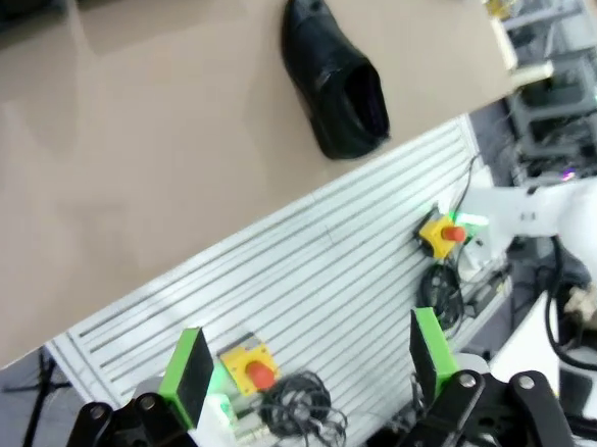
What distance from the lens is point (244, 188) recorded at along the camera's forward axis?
46.8 cm

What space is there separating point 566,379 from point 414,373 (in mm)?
1136

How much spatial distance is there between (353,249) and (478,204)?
34.5 cm

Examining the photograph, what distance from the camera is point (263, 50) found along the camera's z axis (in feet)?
1.545

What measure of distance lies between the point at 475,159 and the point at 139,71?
0.843 metres

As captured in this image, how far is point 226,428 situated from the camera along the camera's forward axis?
503 millimetres

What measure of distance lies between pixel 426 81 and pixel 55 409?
156.4 centimetres

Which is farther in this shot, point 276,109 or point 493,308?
point 493,308

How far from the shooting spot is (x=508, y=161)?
2.225m

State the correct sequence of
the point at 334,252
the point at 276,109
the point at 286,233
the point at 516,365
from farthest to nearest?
1. the point at 516,365
2. the point at 334,252
3. the point at 286,233
4. the point at 276,109

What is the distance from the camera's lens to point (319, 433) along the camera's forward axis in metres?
0.660

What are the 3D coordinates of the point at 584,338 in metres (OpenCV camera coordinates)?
(1.956, 0.792, 1.914)

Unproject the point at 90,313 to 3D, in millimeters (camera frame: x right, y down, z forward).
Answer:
(-246, 107, 382)

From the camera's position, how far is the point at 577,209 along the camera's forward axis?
0.563m

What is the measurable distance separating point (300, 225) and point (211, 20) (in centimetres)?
37.9

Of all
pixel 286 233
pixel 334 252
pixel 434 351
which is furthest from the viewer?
pixel 334 252

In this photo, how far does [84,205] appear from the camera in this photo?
374 mm

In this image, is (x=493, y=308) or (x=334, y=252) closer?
(x=334, y=252)

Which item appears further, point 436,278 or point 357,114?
point 436,278

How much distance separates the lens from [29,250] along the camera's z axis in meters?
0.343

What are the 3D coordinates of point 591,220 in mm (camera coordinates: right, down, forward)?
(534, -4, 527)

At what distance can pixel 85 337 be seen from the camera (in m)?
0.497

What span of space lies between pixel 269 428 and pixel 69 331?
0.389 meters
